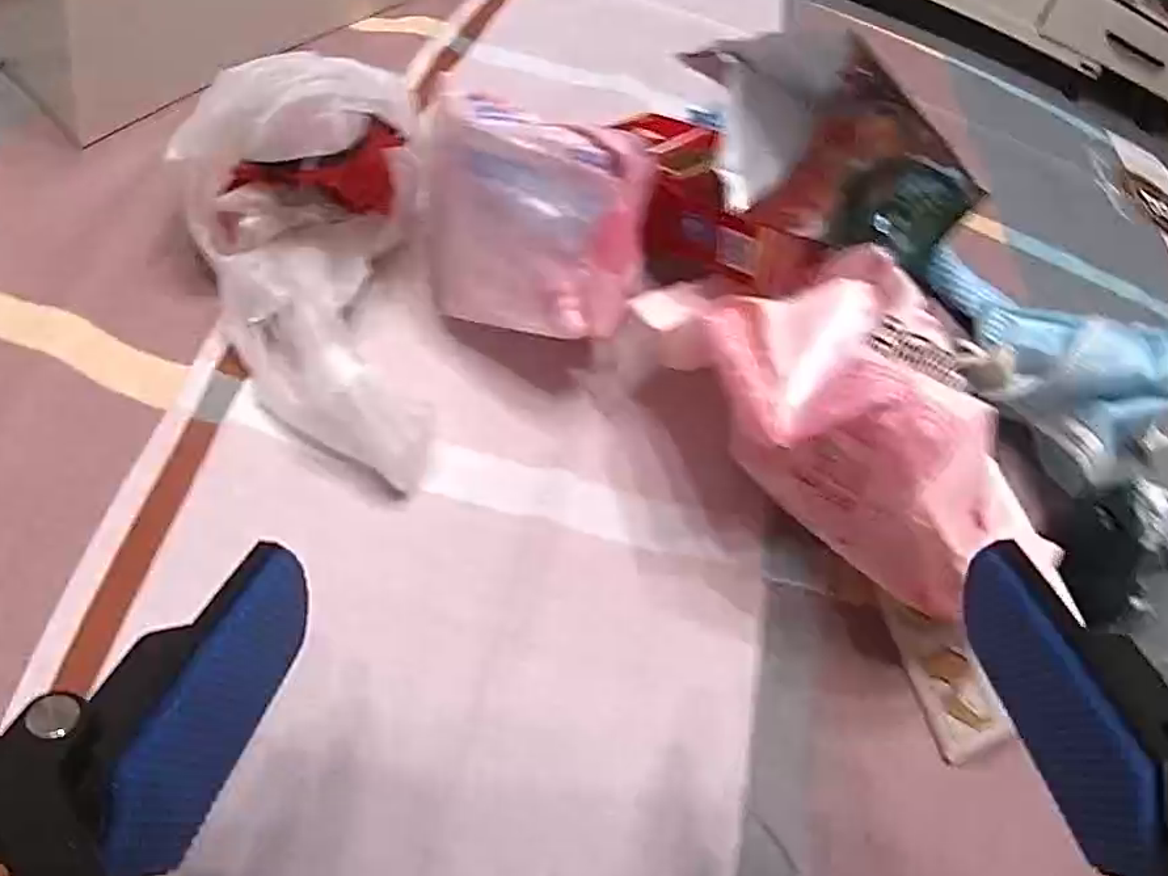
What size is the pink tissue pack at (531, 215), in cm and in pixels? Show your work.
True span: about 5.4 cm
Endpoints: (513, 329), (547, 122)
Span in the image = sqrt((547 - 513)^2 + (329 - 122)^2) = 210 px
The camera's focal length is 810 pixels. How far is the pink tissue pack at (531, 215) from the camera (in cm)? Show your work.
Distance from the camera = focal length * true span / span in the image = 810 * 5.4 / 210 = 20.8 cm
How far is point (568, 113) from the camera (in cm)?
32.1
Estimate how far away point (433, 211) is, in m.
0.209
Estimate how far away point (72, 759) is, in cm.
5.6
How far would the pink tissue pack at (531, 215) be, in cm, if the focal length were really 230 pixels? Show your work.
Distance from the camera = focal length * true span / span in the image = 230 * 5.4 / 210 = 5.9 cm
